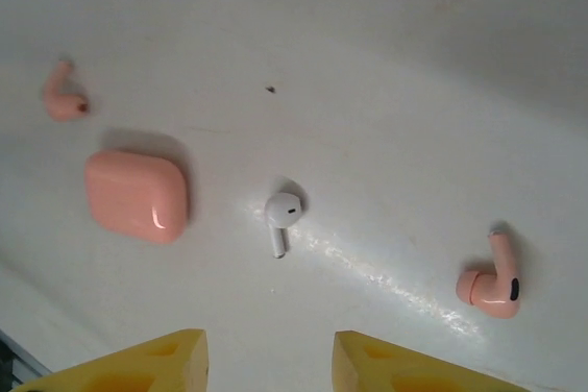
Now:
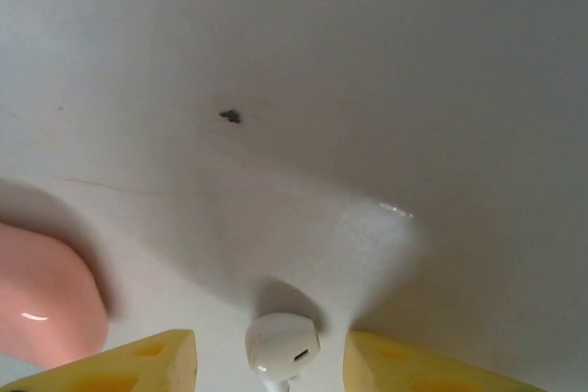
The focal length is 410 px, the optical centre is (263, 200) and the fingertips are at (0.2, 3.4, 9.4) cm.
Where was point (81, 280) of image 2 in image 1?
[180, 184]
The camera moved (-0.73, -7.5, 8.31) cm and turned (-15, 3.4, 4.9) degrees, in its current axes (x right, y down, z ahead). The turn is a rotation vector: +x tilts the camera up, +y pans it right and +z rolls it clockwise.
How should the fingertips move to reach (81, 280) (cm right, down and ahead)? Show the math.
Same point in image 1: (180, 184)
Lens distortion: small
Corrected for the turn = (180, 184) rotated by (15, -3.4, -4.9) degrees = (144, 81)
Disparity in y = 81 - 280 = -199 px
Pixels from centre = 81 - 200 = -119 px
Depth = (focal length * move down - pixels from centre * move ahead) / disparity = (410 * (-7.5) - (-119) * 8.31) / (-199) = (-3075 - (-988.89)) / (-199) = -2086.11 / (-199) = 10.5 cm
Right of the camera = (x - centre x) * depth / focal length = (81 - 263) * 10.5 / 410 = -4.7 cm
Down from the camera = (y - centre y) * depth / focal length = (280 - 200) * 10.5 / 410 = 2.0 cm
Offset = (right, down, depth) - fingertips = (-4.7, 2.0, 10.5) - (0.2, 3.4, 9.4) = (-4.9, -1.4, 1.1) cm
If I closed now, would that point be between the fingertips? no
